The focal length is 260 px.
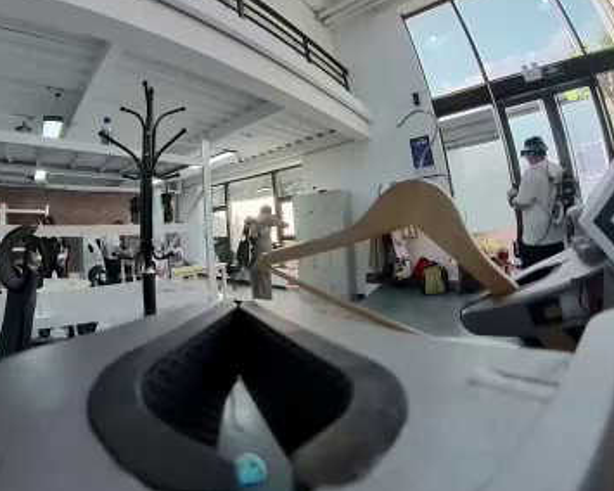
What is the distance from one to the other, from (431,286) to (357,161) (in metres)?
2.155

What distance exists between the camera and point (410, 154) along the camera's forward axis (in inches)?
150.67

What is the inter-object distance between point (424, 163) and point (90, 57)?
14.155ft

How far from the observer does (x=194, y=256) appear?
557.3 cm

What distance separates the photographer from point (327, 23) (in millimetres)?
3592

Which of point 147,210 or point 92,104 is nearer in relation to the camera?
point 147,210

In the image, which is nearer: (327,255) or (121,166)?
(121,166)

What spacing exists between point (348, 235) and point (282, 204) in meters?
5.229

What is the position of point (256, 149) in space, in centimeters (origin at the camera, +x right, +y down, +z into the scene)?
(-93.0, -184.6, 476.9)

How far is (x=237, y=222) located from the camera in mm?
5766

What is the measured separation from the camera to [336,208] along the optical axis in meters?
4.225

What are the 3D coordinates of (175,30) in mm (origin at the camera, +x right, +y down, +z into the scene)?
(-784, -1354, 1131)

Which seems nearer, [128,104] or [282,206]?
[128,104]

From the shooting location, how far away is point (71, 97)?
1654mm

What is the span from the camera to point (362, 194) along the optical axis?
428.1cm

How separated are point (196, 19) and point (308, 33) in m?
2.774

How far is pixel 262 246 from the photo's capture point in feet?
11.641

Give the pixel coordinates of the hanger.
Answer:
[412, 218]
